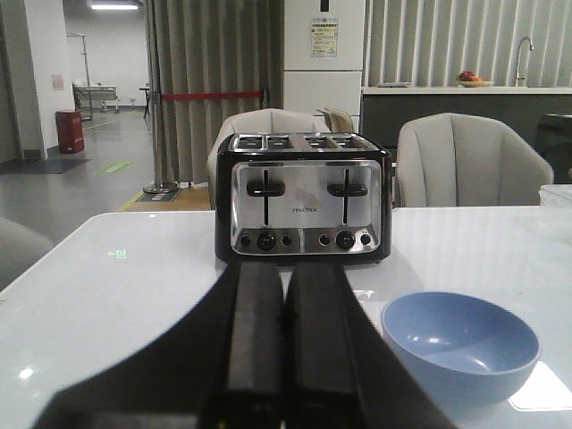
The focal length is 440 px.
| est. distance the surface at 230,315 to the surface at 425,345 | 0.421 m. |
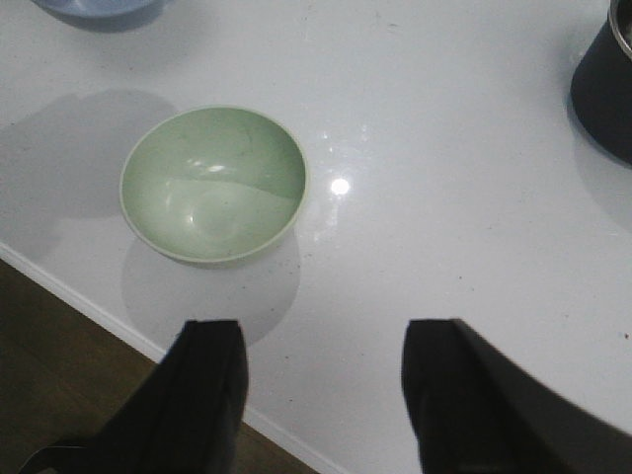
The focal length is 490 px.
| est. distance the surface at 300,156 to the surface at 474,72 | 0.233 m. |
